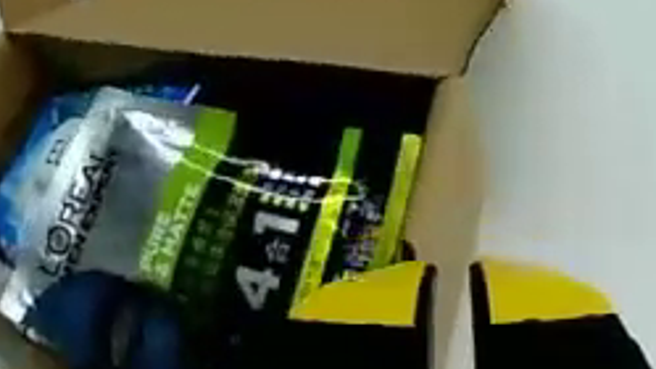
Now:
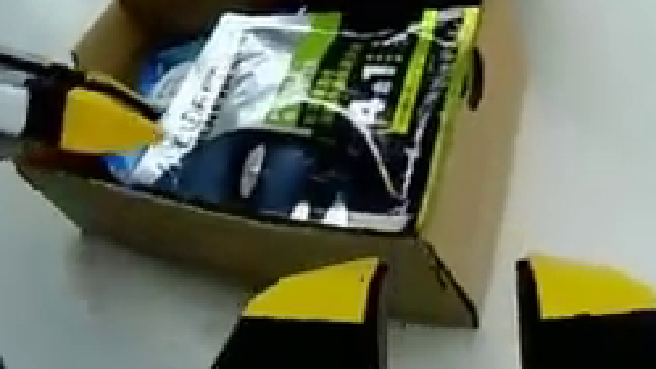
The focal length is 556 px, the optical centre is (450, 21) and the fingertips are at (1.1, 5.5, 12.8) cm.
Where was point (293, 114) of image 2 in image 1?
[169, 266]
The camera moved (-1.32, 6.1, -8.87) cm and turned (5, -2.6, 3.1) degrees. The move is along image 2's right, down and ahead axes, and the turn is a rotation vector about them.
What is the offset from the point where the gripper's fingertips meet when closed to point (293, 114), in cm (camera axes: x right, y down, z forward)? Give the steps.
Same point in image 1: (169, 266)
Lens distortion: too large to triangulate
Depth: about 24.7 cm
Right of the camera: about -7.2 cm
Down from the camera: about 4.3 cm
From the fingertips = (right, down, depth) - fingertips = (-7.2, 4.3, 24.7) - (1.1, 5.5, 12.8) = (-8.3, -1.2, 11.9) cm
Would the fingertips close on that exact spot? no
